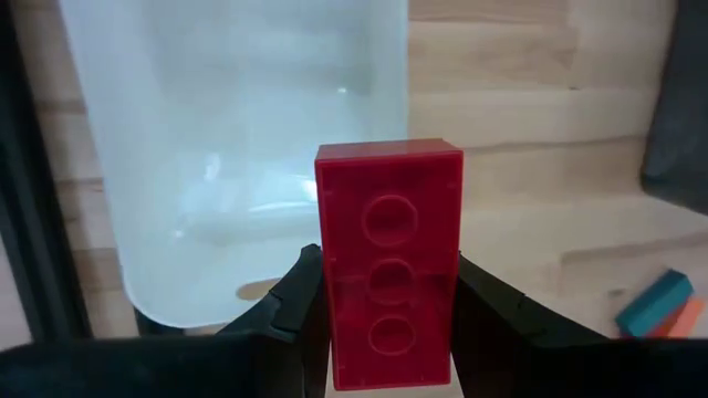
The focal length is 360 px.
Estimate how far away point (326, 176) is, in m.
0.08
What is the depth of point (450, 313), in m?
0.09
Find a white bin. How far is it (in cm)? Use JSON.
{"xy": [229, 82], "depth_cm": 21.1}
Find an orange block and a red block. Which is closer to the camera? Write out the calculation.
Orange block: pixel (677, 326), depth ~ 33.7 cm
Red block: pixel (389, 182), depth ~ 7.7 cm
Comparison: 7.7 < 33.7
Closer: red block
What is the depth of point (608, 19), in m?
0.26
